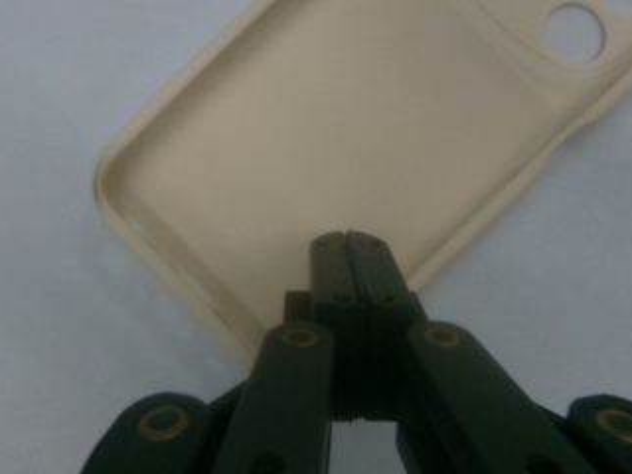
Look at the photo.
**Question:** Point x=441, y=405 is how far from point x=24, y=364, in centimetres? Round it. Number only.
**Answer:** 12

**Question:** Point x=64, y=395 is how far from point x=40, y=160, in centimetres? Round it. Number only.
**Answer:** 7

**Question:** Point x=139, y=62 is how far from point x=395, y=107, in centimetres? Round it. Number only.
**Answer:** 7

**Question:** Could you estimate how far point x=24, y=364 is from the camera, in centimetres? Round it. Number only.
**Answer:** 12

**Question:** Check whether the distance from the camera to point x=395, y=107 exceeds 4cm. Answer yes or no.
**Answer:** yes

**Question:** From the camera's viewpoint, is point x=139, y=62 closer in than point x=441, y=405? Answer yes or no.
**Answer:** no

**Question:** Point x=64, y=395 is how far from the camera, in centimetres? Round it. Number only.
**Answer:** 12

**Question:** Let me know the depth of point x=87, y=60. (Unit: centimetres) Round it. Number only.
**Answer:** 12

